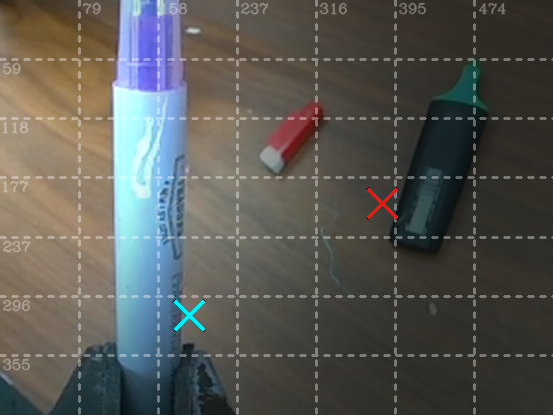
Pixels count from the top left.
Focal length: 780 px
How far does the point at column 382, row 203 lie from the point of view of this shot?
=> 399 millimetres.
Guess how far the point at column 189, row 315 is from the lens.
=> 403 millimetres.
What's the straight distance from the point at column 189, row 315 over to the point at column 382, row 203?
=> 113 millimetres.
